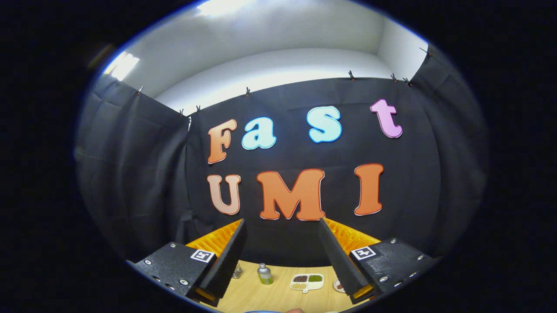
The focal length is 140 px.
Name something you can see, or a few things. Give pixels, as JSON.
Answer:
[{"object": "small white divided tray", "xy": [307, 281]}, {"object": "small green-capped bottle", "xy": [264, 274]}, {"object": "wooden table", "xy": [261, 293]}, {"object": "small glass jar", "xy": [237, 271]}]

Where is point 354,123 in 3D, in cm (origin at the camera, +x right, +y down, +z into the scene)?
(35.1, -21.7, 60.9)

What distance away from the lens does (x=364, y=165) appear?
0.580 meters

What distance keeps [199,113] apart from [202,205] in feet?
3.014

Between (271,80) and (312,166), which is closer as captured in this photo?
(312,166)

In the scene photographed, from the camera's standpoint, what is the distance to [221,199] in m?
0.887

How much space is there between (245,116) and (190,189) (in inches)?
33.07

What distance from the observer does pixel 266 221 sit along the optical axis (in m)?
0.753

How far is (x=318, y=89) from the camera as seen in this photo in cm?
69.6

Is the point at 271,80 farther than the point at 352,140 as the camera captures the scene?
Yes

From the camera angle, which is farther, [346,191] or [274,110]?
[274,110]

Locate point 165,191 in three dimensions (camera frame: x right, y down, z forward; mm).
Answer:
(-947, 278, 839)

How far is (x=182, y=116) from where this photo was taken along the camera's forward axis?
3.524ft

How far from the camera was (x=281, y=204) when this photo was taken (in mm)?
717

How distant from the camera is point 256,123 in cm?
81.0

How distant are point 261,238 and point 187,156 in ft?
3.213

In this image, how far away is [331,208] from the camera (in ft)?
2.054

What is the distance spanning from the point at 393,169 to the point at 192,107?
185.2 cm
